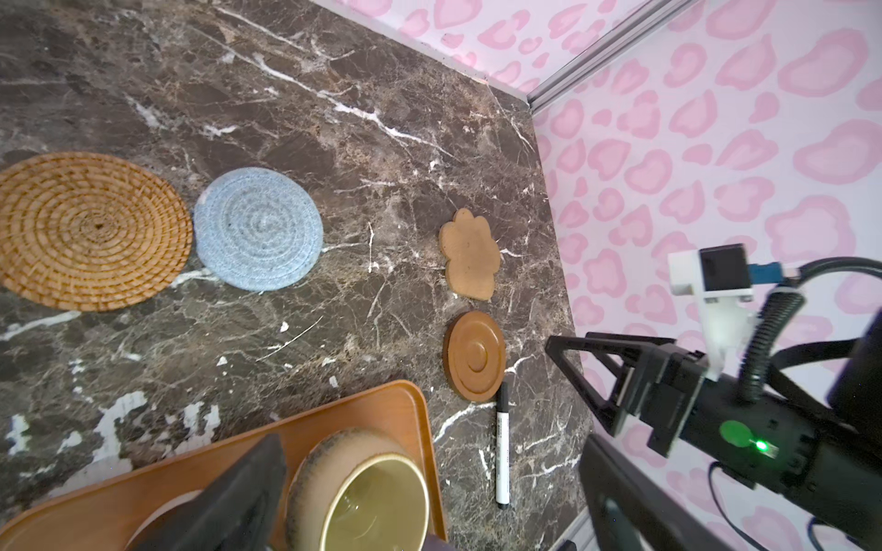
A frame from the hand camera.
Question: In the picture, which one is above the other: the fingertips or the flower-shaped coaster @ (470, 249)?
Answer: the flower-shaped coaster @ (470, 249)

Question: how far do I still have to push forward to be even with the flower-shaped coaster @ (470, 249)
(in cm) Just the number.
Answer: 34.7

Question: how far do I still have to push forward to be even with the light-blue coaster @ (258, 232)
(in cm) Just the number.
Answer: 20.6

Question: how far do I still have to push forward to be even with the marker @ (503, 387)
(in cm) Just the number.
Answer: 25.7

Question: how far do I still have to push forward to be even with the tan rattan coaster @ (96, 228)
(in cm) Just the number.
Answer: 15.0

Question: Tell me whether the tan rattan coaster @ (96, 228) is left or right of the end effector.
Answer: left

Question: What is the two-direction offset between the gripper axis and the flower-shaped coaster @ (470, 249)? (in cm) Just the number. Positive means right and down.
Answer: [+6.3, +7.9]

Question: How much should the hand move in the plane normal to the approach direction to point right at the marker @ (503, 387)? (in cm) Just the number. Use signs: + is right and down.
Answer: [+10.7, +23.6]

